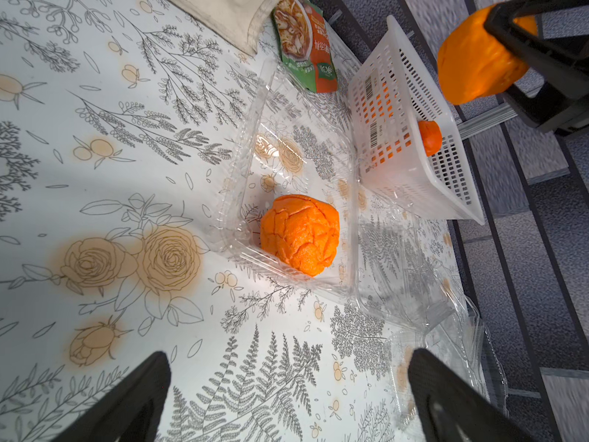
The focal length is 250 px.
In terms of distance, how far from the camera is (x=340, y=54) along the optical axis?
47.2cm

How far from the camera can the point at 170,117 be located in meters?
0.190

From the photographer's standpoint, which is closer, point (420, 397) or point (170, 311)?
point (420, 397)

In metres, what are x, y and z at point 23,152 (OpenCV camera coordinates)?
(-0.141, -0.034, 0.125)

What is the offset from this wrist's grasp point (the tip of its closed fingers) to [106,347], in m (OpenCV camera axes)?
(-0.097, 0.013, 0.034)

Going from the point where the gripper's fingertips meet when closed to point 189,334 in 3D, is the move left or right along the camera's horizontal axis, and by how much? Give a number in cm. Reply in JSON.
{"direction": "left", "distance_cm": 6.6}

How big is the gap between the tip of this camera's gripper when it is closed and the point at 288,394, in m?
0.137

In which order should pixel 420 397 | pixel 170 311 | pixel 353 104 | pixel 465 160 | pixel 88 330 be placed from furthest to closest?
1. pixel 465 160
2. pixel 353 104
3. pixel 170 311
4. pixel 88 330
5. pixel 420 397

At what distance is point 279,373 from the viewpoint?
0.204 meters

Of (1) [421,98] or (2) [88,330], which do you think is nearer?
(2) [88,330]

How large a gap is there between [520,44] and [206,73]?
24.0 centimetres

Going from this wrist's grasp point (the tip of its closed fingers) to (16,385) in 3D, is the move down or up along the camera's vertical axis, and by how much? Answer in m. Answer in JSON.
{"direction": "down", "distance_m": 0.017}

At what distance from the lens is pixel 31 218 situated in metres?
0.121

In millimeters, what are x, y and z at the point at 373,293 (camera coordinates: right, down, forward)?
(107, 91, 341)

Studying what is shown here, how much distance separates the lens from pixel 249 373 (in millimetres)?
184

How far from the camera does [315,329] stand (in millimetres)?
245

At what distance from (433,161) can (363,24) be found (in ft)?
1.036

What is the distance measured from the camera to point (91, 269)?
5.23 inches

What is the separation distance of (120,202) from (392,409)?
0.353 metres

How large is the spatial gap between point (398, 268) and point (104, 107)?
418mm

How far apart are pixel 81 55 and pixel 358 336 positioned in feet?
1.110

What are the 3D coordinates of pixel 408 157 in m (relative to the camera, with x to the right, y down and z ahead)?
(0.138, -0.072, 0.306)

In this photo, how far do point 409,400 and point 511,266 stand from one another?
53.7 centimetres

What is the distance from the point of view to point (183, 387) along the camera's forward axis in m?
0.151

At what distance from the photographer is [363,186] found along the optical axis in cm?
39.0

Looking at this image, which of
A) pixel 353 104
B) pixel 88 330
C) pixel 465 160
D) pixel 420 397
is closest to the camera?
pixel 420 397

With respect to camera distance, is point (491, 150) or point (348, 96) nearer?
point (348, 96)
